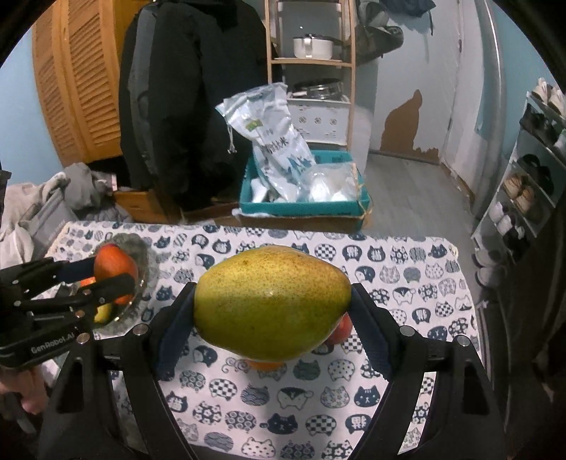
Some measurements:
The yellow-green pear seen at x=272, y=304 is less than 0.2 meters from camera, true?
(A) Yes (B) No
A
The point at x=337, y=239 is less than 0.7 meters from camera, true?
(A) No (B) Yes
B
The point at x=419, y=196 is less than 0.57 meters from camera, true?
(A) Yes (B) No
B
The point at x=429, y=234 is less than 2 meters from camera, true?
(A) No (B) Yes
B
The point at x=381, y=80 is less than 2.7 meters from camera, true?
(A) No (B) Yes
B
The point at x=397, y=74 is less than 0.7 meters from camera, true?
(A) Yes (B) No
B
